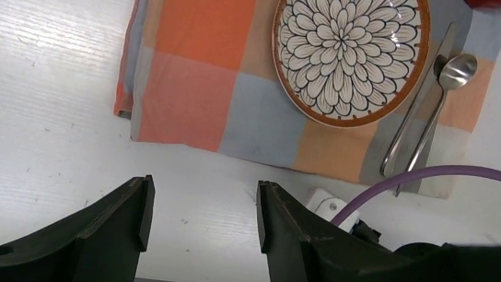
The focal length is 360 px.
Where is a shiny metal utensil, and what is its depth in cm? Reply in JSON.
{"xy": [429, 78], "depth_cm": 48.2}
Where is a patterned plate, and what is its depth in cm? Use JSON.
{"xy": [351, 32], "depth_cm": 43.8}
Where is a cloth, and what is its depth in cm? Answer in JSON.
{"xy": [200, 86], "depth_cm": 40.8}
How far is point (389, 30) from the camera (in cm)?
44.8
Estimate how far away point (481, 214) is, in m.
0.573
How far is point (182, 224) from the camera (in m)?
0.451
